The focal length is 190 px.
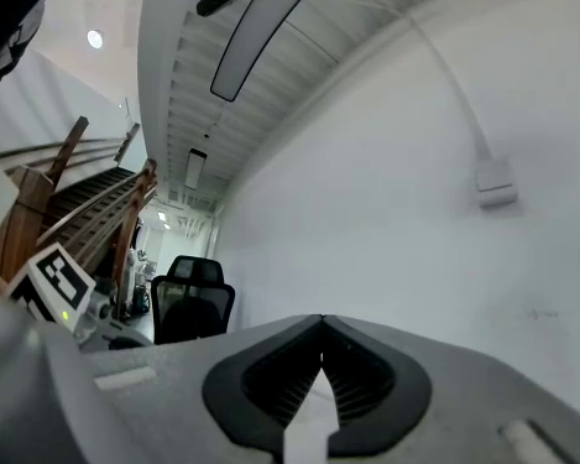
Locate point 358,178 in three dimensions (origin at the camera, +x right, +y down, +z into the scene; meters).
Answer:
(0.236, -0.188, 0.603)

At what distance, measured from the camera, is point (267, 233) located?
1.182 m

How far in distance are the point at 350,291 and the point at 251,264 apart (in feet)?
2.952

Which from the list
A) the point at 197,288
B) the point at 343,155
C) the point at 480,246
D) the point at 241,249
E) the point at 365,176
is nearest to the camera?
the point at 480,246

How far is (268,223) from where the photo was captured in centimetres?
120.1

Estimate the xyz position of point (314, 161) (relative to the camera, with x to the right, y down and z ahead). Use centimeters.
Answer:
(11.9, -36.0, 89.6)

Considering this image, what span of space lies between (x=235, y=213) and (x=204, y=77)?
4.631 feet

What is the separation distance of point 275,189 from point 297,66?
96.8 cm

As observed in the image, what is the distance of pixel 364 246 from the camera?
52.0 cm

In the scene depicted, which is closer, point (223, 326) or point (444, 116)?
point (444, 116)

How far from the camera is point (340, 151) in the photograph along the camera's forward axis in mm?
729

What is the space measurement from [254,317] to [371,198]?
3.162ft

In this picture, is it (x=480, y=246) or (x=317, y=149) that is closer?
(x=480, y=246)

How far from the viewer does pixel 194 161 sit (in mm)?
2090

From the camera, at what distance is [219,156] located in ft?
8.083

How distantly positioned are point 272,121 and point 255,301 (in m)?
1.648

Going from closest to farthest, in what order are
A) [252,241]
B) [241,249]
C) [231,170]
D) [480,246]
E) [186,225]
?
[480,246] < [252,241] < [241,249] < [231,170] < [186,225]

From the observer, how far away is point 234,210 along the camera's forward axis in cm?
223.8

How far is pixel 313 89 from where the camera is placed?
1.210 metres

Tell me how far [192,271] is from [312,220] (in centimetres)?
87.7

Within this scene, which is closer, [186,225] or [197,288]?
[197,288]

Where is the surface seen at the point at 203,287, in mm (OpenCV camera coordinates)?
(-572, 363, 1171)

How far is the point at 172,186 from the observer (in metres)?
3.491
